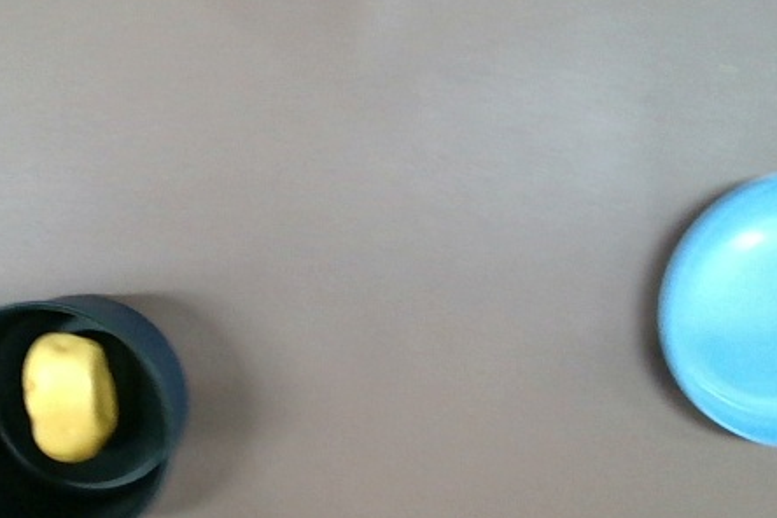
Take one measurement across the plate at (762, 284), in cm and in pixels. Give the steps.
Actual size ≈ 19.1 cm
Edges: (759, 179), (759, 441)
Size in the image = 441 - 179 = 262 px
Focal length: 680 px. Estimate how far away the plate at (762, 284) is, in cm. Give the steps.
Depth = focal length × actual size / size in the image = 680 × 19.1 / 262 = 49.6 cm
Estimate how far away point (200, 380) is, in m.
0.52
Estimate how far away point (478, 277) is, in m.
0.50
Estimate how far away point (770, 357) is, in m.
0.50
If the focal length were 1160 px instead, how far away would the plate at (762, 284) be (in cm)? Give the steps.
Depth = focal length × actual size / size in the image = 1160 × 19.1 / 262 = 84.6 cm
